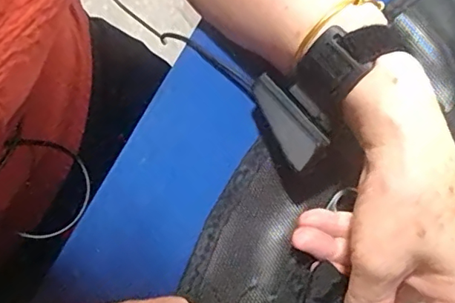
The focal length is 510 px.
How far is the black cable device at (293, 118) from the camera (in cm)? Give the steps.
Endpoints: (253, 81), (317, 154)
Physical size ≈ 6.1 cm
Apparent size = √((317 − 253)² + (154 − 81)²) = 97 px
Depth = focal length × physical size / apparent size = 510 × 6.1 / 97 = 32.1 cm
